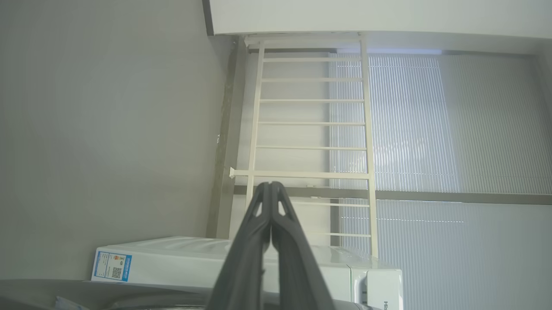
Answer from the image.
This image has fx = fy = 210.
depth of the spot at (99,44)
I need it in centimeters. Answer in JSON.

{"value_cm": 52.0}

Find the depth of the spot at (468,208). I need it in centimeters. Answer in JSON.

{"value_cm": 109.8}

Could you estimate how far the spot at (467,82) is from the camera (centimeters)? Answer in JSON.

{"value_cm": 131.1}

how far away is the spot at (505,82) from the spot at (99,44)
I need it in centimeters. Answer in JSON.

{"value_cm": 205.6}

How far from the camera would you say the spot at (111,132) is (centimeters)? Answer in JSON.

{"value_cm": 57.1}

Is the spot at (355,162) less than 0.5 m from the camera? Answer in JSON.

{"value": false}

